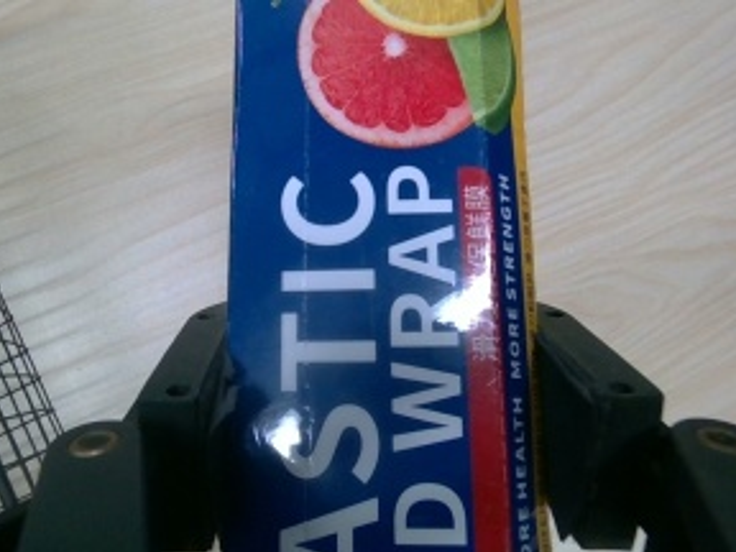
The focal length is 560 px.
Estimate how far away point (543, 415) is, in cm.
8.3
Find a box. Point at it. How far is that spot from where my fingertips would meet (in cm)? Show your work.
Where the fingertips would meet: pixel (369, 343), depth ≈ 11.4 cm
Box: pixel (384, 512), depth ≈ 7.7 cm
Ahead = object depth − fingertip depth = 7.7 − 11.4 = -3.7 cm
Right of the fingertips ≈ -0.1 cm
Down from the fingertips ≈ 2.1 cm
Total distance = √(ahead² + right² + down²) = √((-3.7)² + (-0.1)² + 2.1²) = 4.3 cm
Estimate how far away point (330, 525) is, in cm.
7.7
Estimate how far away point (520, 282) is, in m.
0.083
